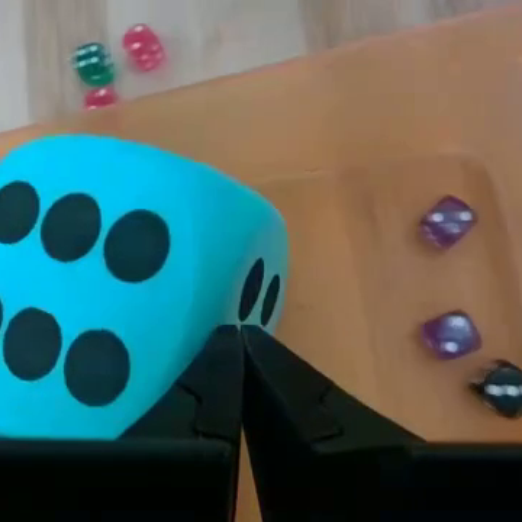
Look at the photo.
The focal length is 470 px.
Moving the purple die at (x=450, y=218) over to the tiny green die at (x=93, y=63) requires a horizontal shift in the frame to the left.
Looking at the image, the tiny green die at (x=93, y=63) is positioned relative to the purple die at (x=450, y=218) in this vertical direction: up.
